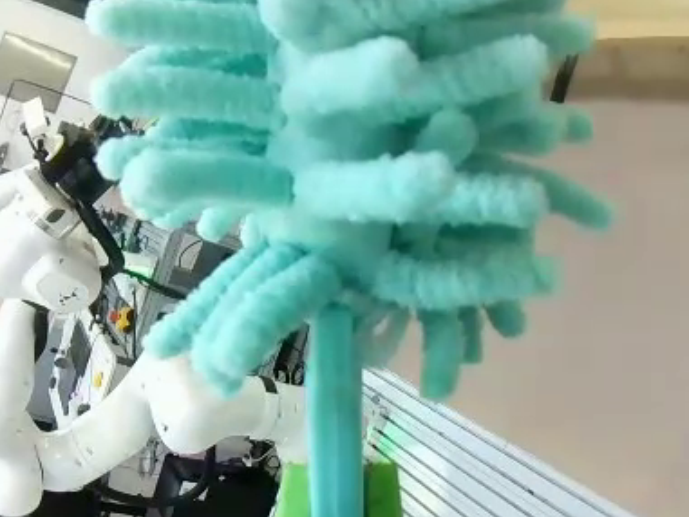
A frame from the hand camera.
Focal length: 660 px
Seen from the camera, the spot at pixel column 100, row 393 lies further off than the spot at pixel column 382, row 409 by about 126.1 centimetres.
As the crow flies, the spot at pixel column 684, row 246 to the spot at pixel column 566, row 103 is 28.5 centimetres.
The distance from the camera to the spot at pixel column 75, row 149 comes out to 74.5 centimetres.
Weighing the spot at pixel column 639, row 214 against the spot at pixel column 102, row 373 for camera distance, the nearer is the spot at pixel column 639, row 214.
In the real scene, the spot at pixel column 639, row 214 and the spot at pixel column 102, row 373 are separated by 228.6 centimetres, point to point.
